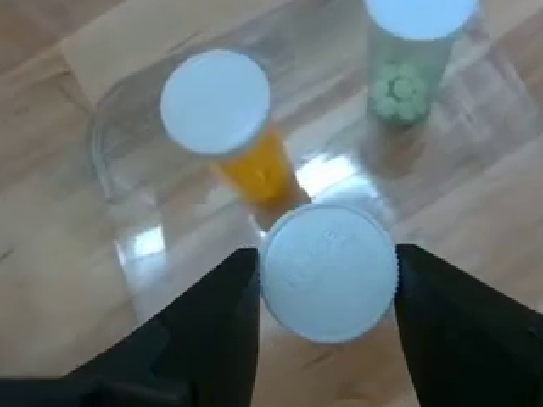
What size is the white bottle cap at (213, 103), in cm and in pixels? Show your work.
True size ~ 2.7 cm
Opposite edges: (160, 103), (268, 103)
Size in the image = 268 - 160 = 108 px
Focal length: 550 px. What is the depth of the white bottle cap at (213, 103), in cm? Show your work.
Depth = focal length * true size / size in the image = 550 * 2.7 / 108 = 13.8 cm
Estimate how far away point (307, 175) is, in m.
0.189
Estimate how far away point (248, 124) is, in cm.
12.9
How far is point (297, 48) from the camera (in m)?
0.201
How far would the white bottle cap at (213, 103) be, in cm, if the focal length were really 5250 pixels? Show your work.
Depth = focal length * true size / size in the image = 5250 * 2.7 / 108 = 131.3 cm
